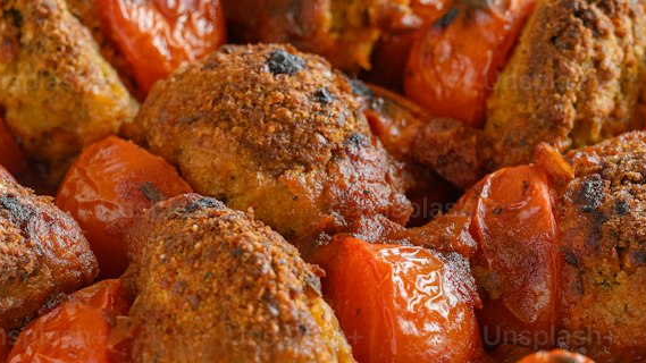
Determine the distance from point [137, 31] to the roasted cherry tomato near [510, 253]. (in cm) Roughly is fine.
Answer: 10 cm
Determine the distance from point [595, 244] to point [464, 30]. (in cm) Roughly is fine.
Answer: 8 cm
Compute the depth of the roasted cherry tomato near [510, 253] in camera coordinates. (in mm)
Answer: 519 mm
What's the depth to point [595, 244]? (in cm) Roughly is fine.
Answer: 50 cm
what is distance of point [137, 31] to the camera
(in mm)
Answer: 577 mm
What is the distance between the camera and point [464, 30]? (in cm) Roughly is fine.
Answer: 57 cm
